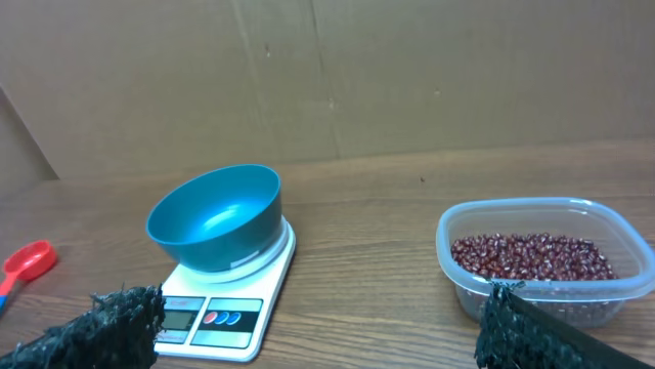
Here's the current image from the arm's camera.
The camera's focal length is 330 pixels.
Prompt: For my lab report, what is the width of the blue bowl at (215, 220)? Roughly is fine. Reply in plain English.
Response: Width-wise, the blue bowl at (215, 220) comes in at 15 cm.

Prompt: Between the white scale at (219, 302) and the blue bowl at (215, 220), which is at greater depth? Reply in plain English.
Response: From the camera's viewpoint, the farther of the white scale at (219, 302) and the blue bowl at (215, 220) is the blue bowl.

